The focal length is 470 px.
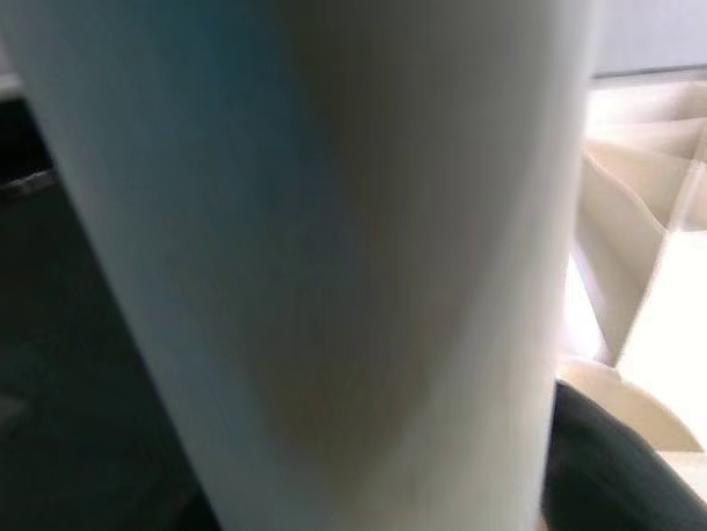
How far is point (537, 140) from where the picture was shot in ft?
0.160

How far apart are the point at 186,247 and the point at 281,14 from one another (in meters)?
0.024

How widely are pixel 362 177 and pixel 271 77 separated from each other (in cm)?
1.2

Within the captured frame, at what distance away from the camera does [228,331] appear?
0.050 metres

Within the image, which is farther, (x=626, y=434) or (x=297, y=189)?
(x=626, y=434)

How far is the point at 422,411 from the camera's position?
60 millimetres

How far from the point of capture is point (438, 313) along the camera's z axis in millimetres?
52

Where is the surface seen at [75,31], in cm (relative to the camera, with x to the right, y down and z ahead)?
(-2.8, -2.4, 4.8)

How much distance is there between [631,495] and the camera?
61 mm

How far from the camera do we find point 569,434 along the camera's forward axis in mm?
69

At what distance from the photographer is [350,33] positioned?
4.0 cm

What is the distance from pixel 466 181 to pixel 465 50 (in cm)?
1.2

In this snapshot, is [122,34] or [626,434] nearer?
[122,34]

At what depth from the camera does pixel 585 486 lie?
0.216 ft

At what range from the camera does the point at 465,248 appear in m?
0.049

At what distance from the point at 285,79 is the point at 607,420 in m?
0.063

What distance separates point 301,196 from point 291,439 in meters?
0.029

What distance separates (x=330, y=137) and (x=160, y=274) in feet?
0.081

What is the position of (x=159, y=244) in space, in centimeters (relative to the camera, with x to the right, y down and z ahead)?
(-2.1, -0.2, 5.0)

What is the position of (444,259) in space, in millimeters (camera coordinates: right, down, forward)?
(9, -1, 49)
